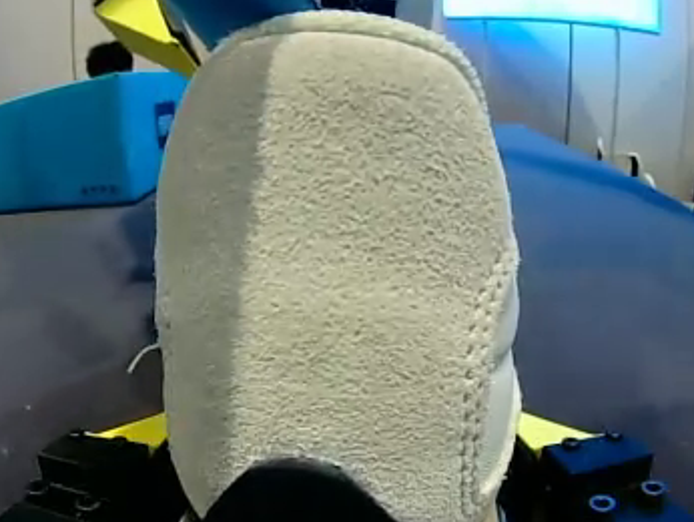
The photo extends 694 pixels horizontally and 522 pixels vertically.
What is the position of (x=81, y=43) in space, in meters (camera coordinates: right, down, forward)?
(-1.556, -1.260, 1.882)

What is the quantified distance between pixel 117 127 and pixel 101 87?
0.047 metres

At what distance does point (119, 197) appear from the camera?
1.327ft

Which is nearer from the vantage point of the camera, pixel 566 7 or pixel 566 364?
pixel 566 364

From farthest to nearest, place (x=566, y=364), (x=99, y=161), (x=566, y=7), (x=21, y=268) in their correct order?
(x=566, y=7) → (x=99, y=161) → (x=21, y=268) → (x=566, y=364)

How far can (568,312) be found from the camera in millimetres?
210

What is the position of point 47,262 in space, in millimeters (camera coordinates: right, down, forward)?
(-240, 2, 279)

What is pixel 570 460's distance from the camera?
2.54 inches

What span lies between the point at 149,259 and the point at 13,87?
2289 mm

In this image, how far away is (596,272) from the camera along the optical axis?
252 millimetres

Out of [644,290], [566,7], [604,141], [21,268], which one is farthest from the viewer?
[604,141]

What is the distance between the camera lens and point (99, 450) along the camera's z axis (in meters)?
0.066

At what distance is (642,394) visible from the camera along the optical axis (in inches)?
5.71

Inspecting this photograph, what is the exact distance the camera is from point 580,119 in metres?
1.908

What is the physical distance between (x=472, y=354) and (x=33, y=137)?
1.683 ft

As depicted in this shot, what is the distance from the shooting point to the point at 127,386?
0.161 meters

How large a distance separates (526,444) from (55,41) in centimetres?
268.2

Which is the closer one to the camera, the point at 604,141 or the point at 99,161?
the point at 99,161

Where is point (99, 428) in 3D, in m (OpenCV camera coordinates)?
(-0.097, 0.066, 0.137)

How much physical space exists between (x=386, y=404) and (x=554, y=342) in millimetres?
163

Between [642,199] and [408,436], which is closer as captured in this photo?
[408,436]

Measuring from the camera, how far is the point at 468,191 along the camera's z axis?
60mm

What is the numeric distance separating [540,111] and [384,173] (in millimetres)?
2302
